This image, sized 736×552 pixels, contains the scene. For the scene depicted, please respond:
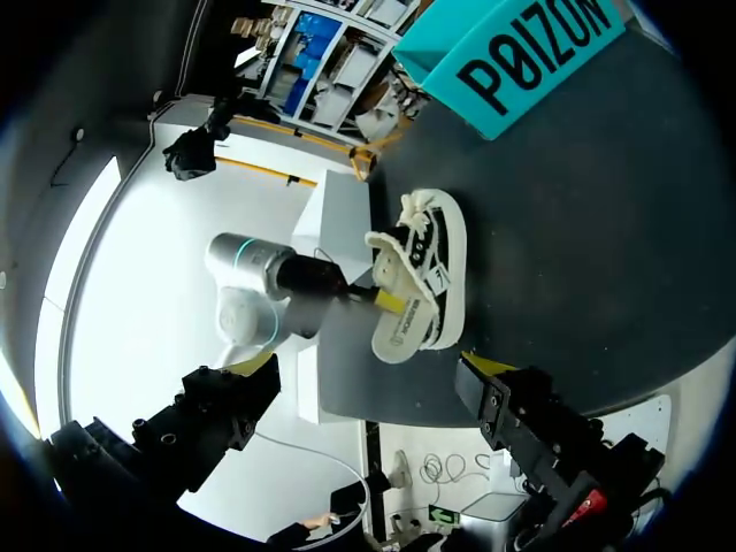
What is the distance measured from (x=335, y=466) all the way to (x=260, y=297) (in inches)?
64.83

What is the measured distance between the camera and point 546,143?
0.23 metres

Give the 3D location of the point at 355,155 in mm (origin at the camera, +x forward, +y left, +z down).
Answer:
(2180, 134, -1145)

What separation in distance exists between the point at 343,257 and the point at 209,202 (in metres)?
1.77

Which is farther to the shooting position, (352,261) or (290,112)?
(290,112)

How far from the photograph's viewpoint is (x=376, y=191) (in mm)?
657

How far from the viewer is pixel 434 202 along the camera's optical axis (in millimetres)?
356

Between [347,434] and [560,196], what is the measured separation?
187.2cm

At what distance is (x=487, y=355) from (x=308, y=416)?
1.34 meters

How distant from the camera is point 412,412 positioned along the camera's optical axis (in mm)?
365

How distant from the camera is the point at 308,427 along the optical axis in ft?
4.59

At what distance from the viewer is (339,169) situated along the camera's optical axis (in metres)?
2.33

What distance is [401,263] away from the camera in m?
0.35

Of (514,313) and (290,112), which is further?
(290,112)

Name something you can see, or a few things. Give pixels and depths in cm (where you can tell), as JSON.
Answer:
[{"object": "shoebox", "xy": [518, 51]}, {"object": "shoe", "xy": [422, 269], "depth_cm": 31.1}]

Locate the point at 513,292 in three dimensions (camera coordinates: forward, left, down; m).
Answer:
(0.260, -0.176, 0.024)

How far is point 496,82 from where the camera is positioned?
0.22 metres

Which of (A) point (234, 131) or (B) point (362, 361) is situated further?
(A) point (234, 131)
